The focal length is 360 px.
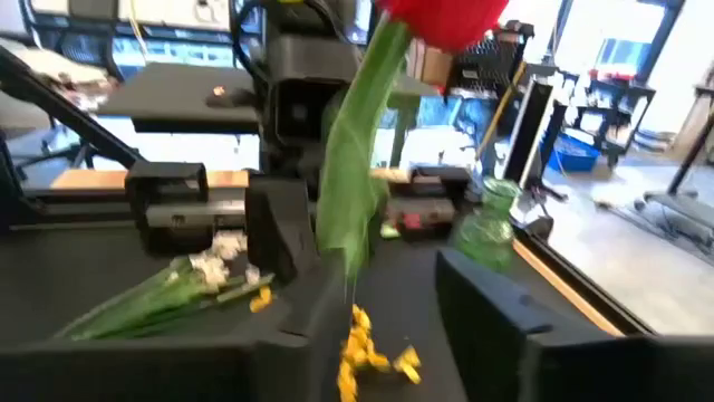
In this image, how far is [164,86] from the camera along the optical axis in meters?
0.918

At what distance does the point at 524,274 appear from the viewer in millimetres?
521

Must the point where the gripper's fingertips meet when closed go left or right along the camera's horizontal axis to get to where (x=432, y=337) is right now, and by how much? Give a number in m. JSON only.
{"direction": "right", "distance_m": 0.062}

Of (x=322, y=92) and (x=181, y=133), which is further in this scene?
(x=181, y=133)

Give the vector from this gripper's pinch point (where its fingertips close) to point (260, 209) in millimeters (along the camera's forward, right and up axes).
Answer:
(65, -61, 15)

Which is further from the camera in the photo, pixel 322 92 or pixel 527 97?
pixel 527 97

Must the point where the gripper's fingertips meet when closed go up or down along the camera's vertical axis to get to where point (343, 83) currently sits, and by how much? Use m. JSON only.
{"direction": "up", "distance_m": 0.076}

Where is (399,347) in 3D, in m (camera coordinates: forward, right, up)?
(0.373, 0.036, -0.151)

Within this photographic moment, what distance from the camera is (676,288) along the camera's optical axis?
6.818ft

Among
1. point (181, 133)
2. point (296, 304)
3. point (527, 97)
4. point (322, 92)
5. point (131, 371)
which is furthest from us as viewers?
point (527, 97)

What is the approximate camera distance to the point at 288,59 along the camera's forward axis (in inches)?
6.80

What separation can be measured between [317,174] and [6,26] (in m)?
3.043

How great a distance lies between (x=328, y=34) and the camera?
0.719 feet

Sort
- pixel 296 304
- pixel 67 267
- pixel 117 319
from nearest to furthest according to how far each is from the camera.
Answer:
pixel 296 304 < pixel 117 319 < pixel 67 267

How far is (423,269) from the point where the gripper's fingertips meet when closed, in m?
0.401

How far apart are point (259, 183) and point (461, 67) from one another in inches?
86.97

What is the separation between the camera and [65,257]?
421 millimetres

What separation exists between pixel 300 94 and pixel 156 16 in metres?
2.842

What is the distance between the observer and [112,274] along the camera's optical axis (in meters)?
0.406

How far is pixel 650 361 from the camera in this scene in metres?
0.038

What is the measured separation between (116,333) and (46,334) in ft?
0.199

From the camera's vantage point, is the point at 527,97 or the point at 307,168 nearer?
the point at 307,168

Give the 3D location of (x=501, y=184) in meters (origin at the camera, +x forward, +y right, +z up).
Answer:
(0.449, 0.169, 0.020)

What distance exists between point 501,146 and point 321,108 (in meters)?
2.801

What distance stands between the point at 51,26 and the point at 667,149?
5.388 metres

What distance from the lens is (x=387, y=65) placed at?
0.372 ft

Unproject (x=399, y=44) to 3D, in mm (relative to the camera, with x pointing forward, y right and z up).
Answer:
(111, 11, 48)
